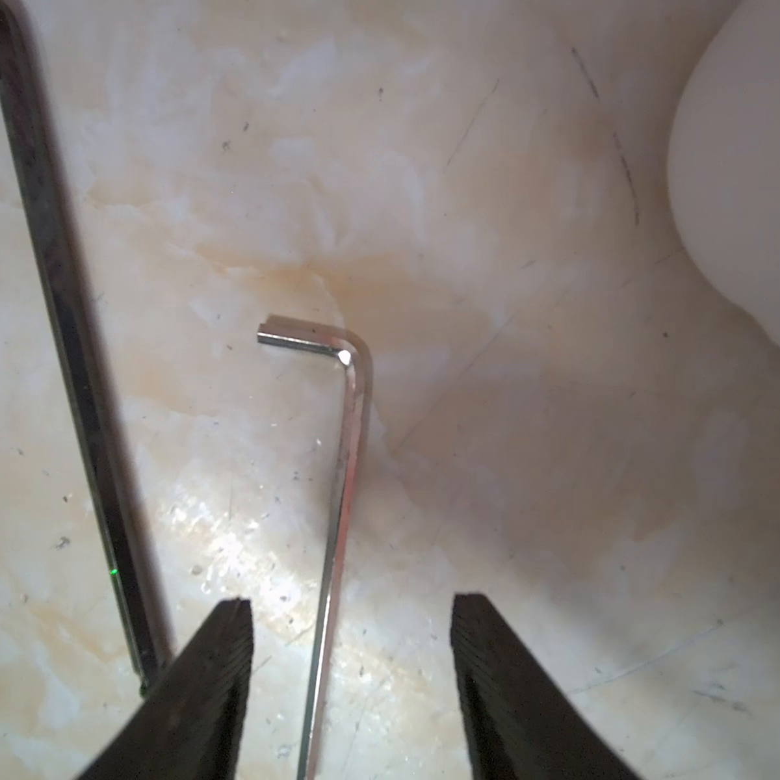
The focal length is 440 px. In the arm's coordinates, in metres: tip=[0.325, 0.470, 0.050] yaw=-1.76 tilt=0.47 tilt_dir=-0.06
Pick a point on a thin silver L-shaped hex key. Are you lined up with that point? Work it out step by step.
Thin silver L-shaped hex key: pixel (352, 432)
Where the gripper would land: (354, 571)
Gap right in the picture ≈ -0.001 m
Gap up in the picture ≈ 0.037 m
Picture right, in the arm's axes = (cos(yaw), sin(yaw)) = (cos(-1.76), sin(-1.76)) = (-0.188, -0.982)
Picture up, in the arm's axes = (-sin(yaw), cos(yaw)) = (0.982, -0.188)
Move = gap right × picture right + gap up × picture up = -0.001 × (-0.188, -0.982) + 0.037 × (0.982, -0.188) = (0.037, -0.006) m
New position = tip + move = (0.325, 0.470) + (0.037, -0.006) = (0.362, 0.464) m
Distance to move = √(0.037² + (-0.006)²) = 0.037 m
Lined up (within 0.02 m)? 0.037 ≥ 0.02, so no
